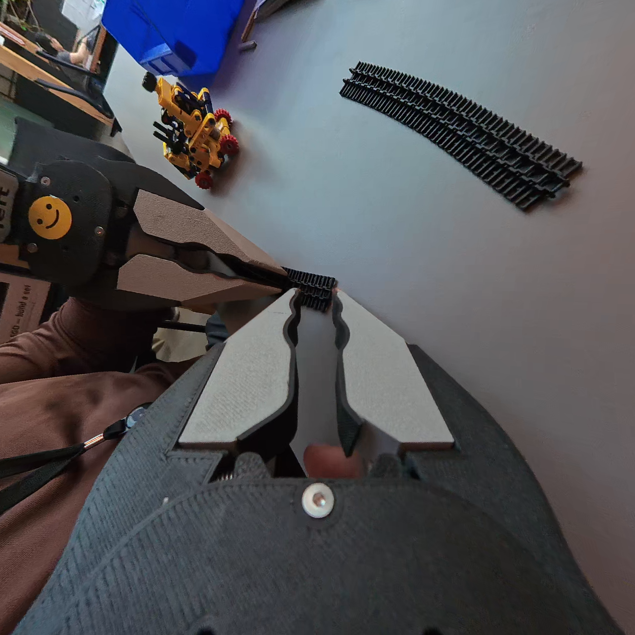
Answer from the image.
Tell me the distance between the camera and point (324,60). Give it in mm. Spell it out.
Answer:
Two hundred four millimetres.
how far away is point (225,143) from the camera in this shot
Give it in mm. Spell it out.
Answer:
Two hundred fifty-six millimetres.
How far do you reckon point (46,364) is from point (367,362) in mm? Spell it out.
Answer:
Four hundred forty-two millimetres.
What is the distance between the camera and point (528,408) in mm? Spell it out.
Answer:
Ninety-three millimetres.
Depth reading at point (18,609) in mm? Spell it out.
Answer:
One hundred sixty-two millimetres.
